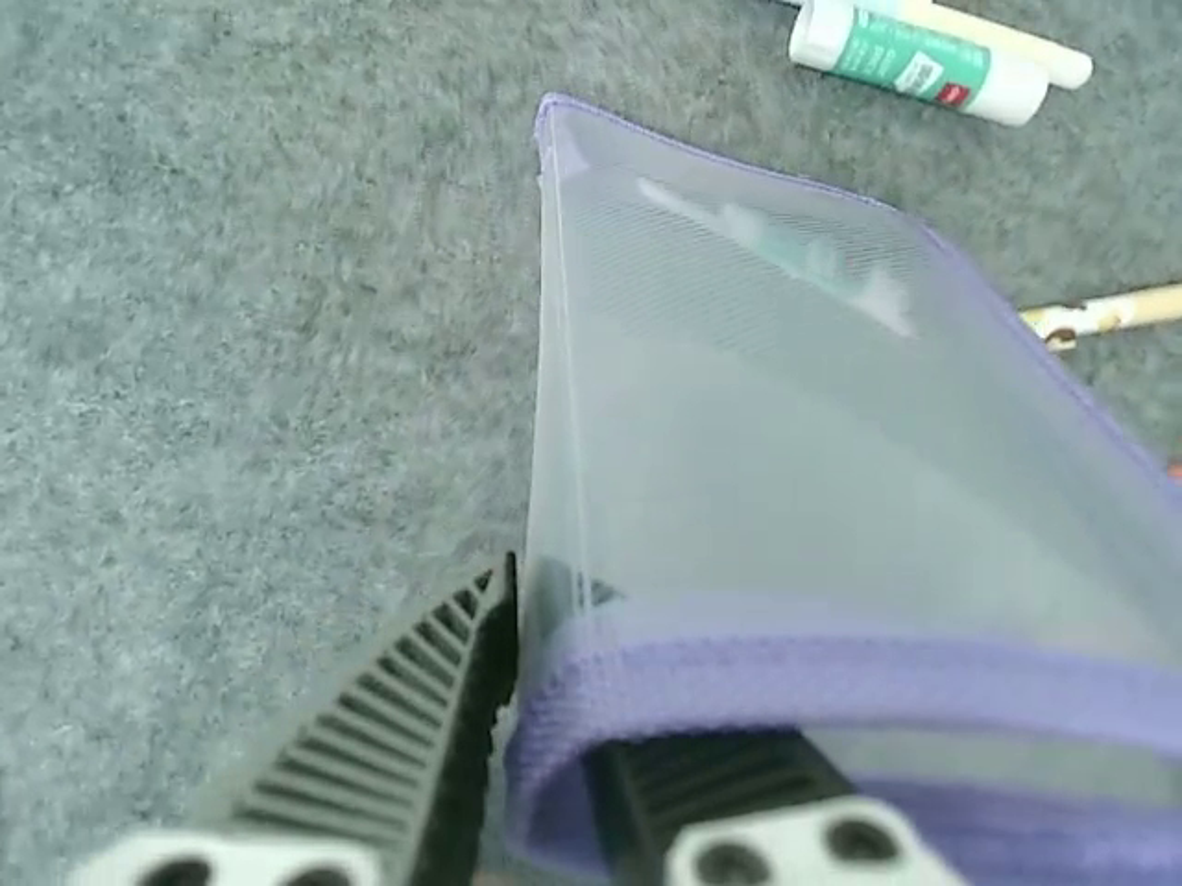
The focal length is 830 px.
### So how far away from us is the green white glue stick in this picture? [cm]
25.8 centimeters

